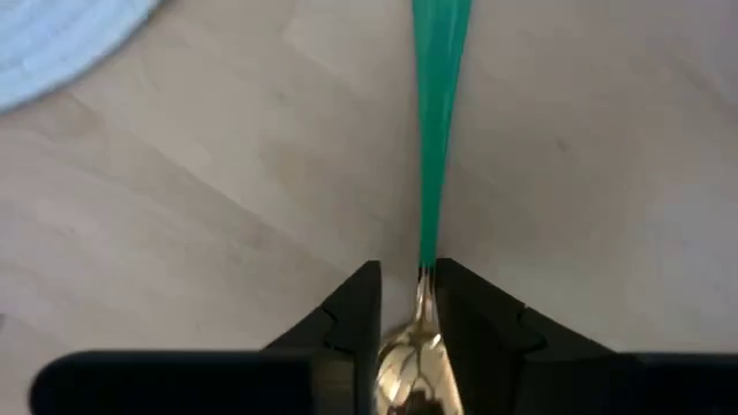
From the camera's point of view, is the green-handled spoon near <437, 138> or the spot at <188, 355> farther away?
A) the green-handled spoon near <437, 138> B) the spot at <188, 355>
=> A
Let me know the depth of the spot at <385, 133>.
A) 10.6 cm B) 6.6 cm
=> A
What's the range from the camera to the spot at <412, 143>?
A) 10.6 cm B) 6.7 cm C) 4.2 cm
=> A
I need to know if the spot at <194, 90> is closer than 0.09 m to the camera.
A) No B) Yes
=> A
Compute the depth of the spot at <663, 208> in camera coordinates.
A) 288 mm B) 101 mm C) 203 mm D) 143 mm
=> B
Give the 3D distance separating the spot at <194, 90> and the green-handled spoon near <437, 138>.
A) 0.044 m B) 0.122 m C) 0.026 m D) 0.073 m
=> D
